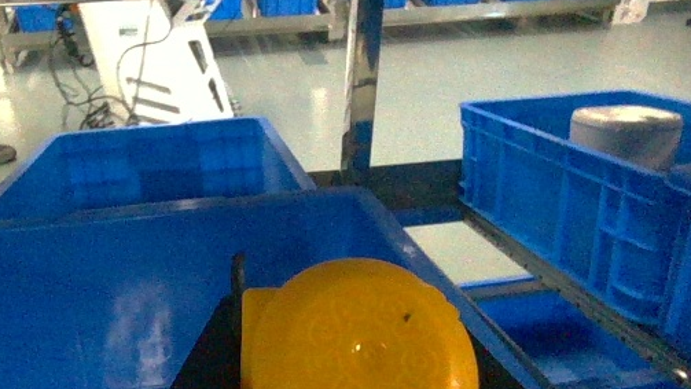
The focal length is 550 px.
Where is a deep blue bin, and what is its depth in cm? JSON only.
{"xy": [88, 169], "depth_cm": 84.8}
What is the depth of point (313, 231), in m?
0.459
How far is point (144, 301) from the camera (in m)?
0.461
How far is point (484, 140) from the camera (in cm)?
84.7
